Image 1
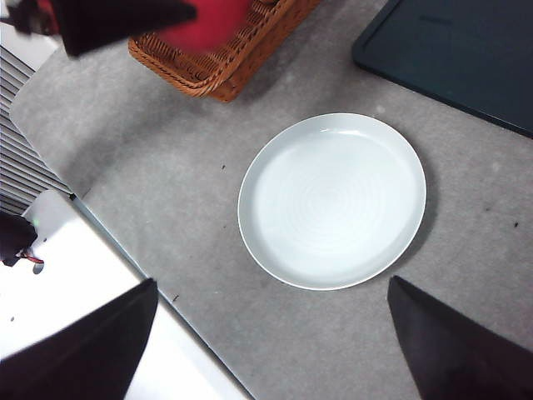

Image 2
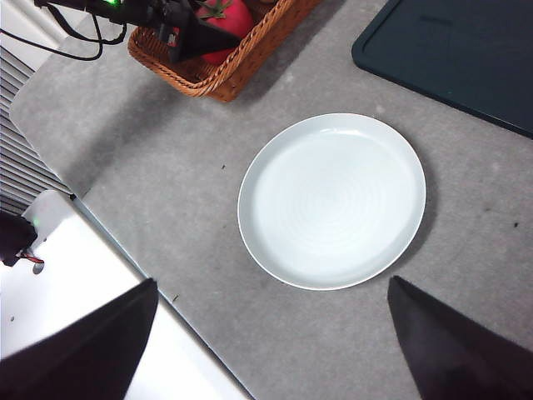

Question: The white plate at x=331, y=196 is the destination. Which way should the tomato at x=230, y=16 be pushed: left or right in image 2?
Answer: right

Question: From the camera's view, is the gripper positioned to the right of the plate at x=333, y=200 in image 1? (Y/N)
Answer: N

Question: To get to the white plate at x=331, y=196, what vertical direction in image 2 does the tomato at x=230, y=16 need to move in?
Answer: down

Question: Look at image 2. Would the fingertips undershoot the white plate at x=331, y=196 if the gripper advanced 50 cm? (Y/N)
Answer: N

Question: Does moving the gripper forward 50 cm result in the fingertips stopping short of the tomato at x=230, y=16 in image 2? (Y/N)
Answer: N

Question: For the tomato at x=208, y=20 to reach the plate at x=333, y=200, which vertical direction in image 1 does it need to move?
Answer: down

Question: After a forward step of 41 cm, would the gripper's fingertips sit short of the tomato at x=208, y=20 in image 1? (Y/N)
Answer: N

